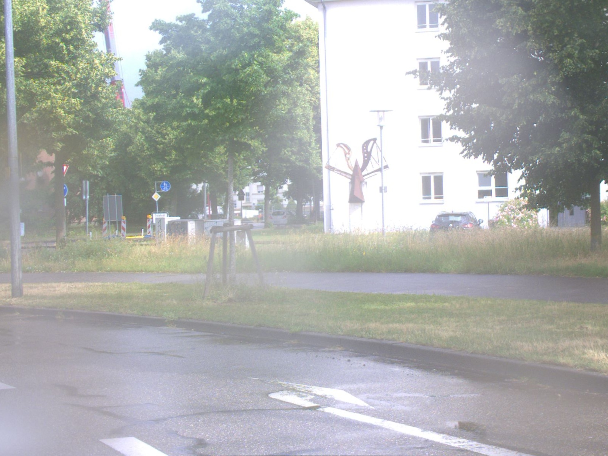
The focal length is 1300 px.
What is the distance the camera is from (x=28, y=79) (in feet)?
86.2

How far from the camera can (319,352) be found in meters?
15.0

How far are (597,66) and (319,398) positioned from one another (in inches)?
616

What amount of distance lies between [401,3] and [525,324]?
157 feet

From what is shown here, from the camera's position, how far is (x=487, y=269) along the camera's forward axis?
2572cm

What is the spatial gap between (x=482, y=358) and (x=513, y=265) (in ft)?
43.1

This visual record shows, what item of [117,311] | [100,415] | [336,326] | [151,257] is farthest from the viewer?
[151,257]

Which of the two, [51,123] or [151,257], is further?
[151,257]

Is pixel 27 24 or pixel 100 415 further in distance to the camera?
pixel 27 24

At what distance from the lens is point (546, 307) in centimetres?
1803

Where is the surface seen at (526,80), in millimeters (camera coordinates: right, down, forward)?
(4219, -2787, 24733)

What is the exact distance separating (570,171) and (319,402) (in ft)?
51.8

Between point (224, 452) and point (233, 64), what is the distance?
13.8 metres

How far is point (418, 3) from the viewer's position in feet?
204

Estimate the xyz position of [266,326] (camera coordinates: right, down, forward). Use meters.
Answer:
(-0.48, 1.24, 16.39)

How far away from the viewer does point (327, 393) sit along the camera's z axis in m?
11.0

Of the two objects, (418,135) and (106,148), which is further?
(418,135)

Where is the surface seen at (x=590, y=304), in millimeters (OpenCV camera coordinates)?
(3962, 1046, 18023)

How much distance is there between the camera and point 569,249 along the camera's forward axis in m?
27.7

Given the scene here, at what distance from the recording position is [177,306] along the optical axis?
19.7m

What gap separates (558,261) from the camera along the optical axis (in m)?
25.3

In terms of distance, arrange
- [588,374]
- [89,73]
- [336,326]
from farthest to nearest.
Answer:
[89,73]
[336,326]
[588,374]

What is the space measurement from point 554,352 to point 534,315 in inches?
173
